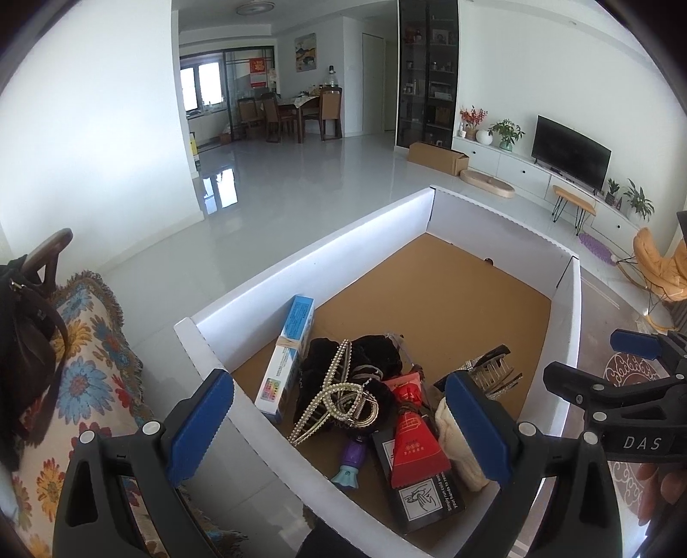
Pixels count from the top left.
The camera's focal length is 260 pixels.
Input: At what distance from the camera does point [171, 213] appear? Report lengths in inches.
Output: 67.9 in
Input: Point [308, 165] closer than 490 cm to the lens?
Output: Yes
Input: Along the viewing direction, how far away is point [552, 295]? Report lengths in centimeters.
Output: 36.5 cm
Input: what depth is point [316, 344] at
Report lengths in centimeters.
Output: 30.0 cm
